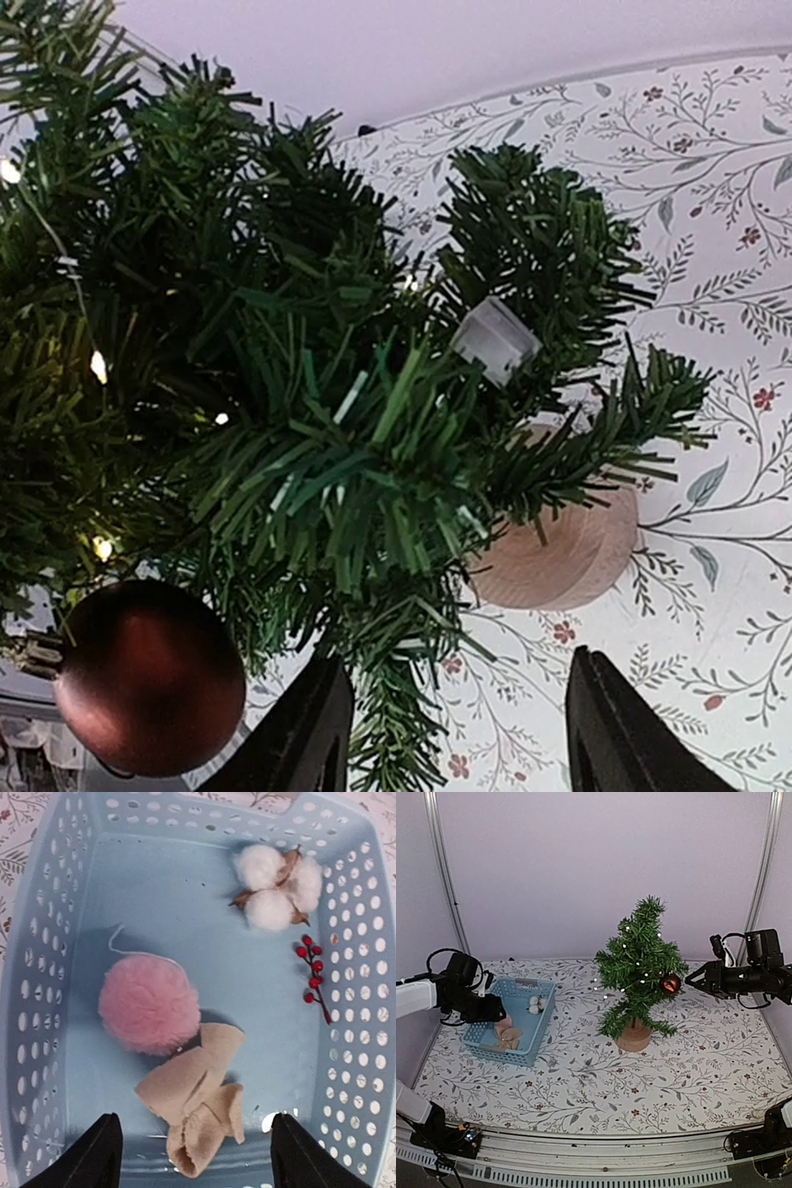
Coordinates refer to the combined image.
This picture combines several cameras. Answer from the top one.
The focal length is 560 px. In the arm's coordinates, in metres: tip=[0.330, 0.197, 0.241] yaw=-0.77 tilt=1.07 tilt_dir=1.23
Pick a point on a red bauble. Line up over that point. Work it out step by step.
Red bauble: at (149, 677)
Where the gripper would land: (722, 647)
Gap right in the picture ≈ -0.052 m
Gap up in the picture ≈ -0.003 m
Picture right, in the arm's axes = (cos(yaw), sin(yaw)) = (cos(-0.77), sin(-0.77)) = (0.718, -0.696)
Picture up, in the arm's axes = (-sin(yaw), cos(yaw)) = (0.696, 0.718)
Move = gap right × picture right + gap up × picture up = -0.052 × (0.718, -0.696) + (-0.003) × (0.696, 0.718) = (-0.039, 0.034) m
Target = tip + move = (0.330, 0.197) + (-0.039, 0.034) = (0.291, 0.231) m
Length of the move = √((-0.039)² + 0.034²) = 0.052 m
Lined up already (within 0.02 m)? 0.052 ≥ 0.02, so no
